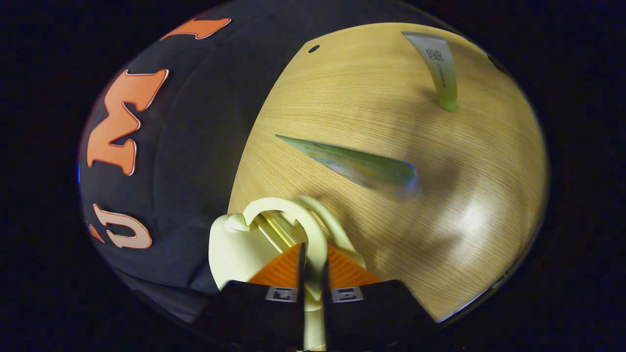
Compute the depth difference, pixel (195,202) minus pixel (332,275).
(1) 197.6 centimetres (2) 39.9 centimetres (3) 68.0 centimetres (4) 115.9 centimetres
2
Compute the depth difference, pixel (190,202) minus pixel (347,284).
(1) 56.9 centimetres (2) 39.3 centimetres
2
Tell me the distance from the viewpoint to pixel (194,243).
(1) 37.2 centimetres (2) 52.7 centimetres
2
How far is pixel (204,142) from where the picture was taken?
(1) 42.4 centimetres (2) 81.5 centimetres (3) 22.1 centimetres (4) 156.5 centimetres
1
Tell me the distance from the viewpoint to pixel (188,216).
(1) 47.6 centimetres (2) 7.5 centimetres (3) 13.9 centimetres (4) 25.8 centimetres
1
Could you work out the distance between pixel (194,243) and pixel (188,216)?
(1) 12.6 centimetres (2) 43.1 centimetres (3) 28.6 centimetres (4) 19.0 centimetres
4
